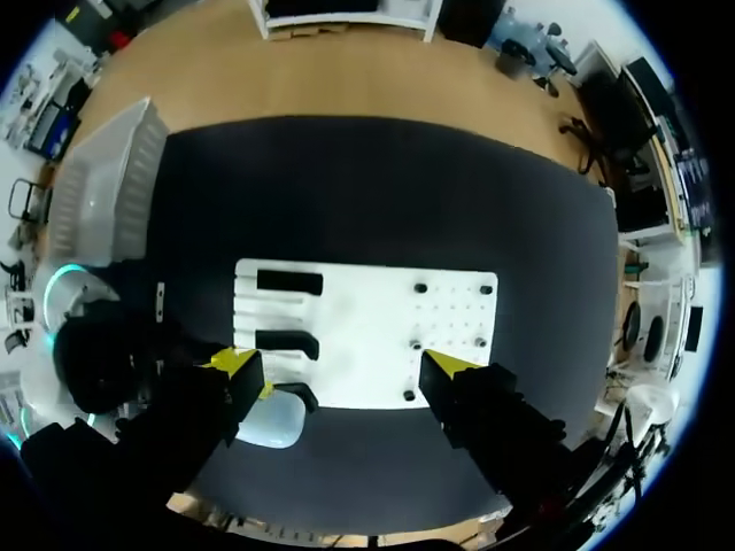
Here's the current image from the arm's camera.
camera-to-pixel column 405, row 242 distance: 10 inches
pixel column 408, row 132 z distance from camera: 10 inches
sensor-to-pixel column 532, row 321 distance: 10 inches
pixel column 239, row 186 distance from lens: 10 inches
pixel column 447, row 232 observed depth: 10 inches
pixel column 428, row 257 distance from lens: 10 inches
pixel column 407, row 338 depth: 10 inches
